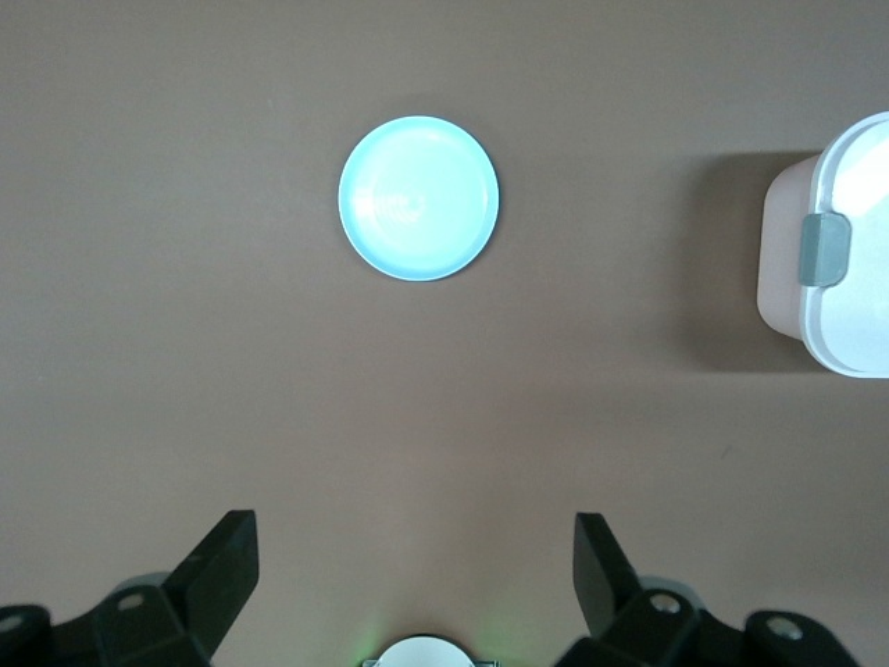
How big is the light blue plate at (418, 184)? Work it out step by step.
True size ≈ 18.6 cm
Edge pixels: (418, 117), (418, 280)
Apparent size = 280 - 117 = 163 px
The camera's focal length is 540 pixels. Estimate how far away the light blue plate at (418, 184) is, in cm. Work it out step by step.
Distance from the camera = focal length * true size / apparent size = 540 * 18.6 / 163 = 61.6 cm
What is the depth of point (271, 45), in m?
0.622
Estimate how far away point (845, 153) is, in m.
0.468
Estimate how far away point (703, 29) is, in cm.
60.2
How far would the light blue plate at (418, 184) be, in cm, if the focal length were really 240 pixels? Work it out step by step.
Distance from the camera = focal length * true size / apparent size = 240 * 18.6 / 163 = 27.4 cm
